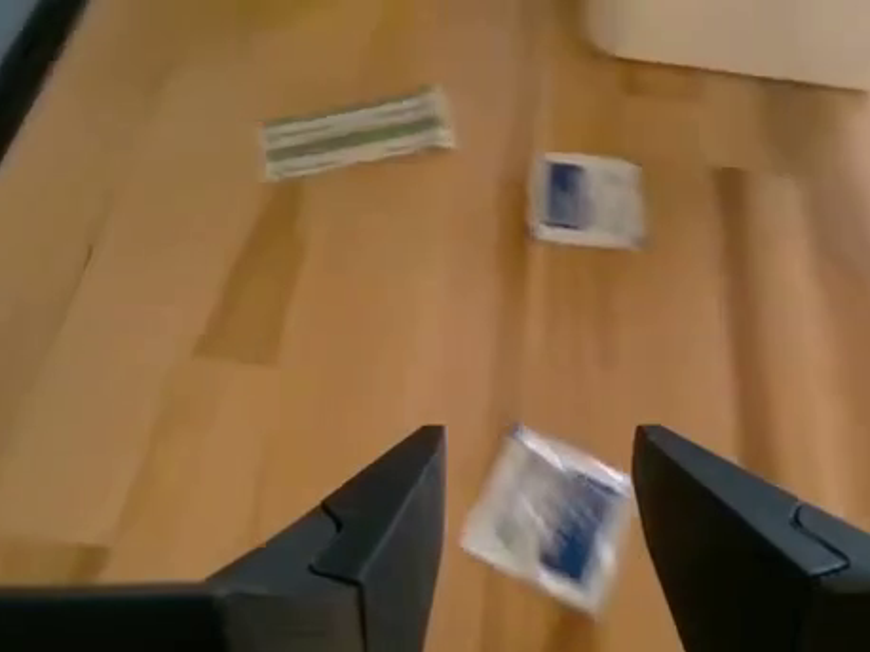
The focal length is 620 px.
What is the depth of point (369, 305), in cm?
25.0
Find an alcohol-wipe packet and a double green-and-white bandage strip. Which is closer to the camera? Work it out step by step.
Alcohol-wipe packet: at (548, 519), depth ≈ 22.1 cm
Double green-and-white bandage strip: at (396, 126), depth ≈ 29.0 cm
Compare the depths: 22.1 < 29.0
Closer to the camera: alcohol-wipe packet
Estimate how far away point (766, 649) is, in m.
0.065
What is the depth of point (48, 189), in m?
0.258
